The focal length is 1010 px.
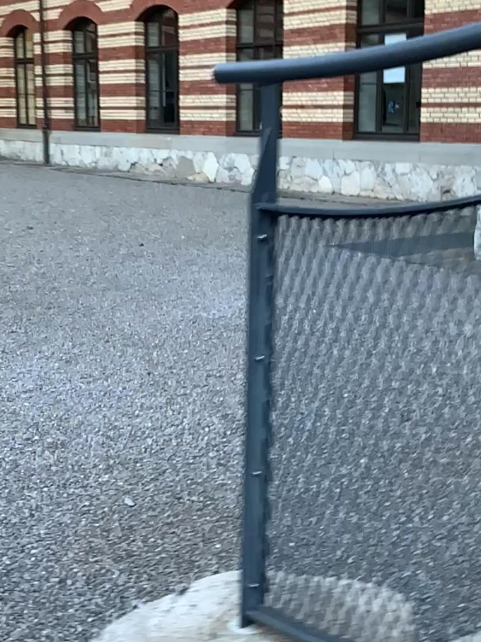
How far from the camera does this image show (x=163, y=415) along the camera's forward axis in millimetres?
4827

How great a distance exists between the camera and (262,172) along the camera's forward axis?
1456 millimetres

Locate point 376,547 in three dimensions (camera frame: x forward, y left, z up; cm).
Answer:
(151, -20, -33)

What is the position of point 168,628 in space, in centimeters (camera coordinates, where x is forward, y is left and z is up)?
(165, 12, -49)

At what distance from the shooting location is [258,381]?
1.56 m

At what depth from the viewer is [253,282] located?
4.85 ft

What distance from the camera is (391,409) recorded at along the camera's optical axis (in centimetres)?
145

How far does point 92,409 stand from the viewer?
4.92 meters

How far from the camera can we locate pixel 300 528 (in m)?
1.57

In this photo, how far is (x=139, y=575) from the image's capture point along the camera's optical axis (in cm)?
340

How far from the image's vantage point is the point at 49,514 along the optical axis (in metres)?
3.84
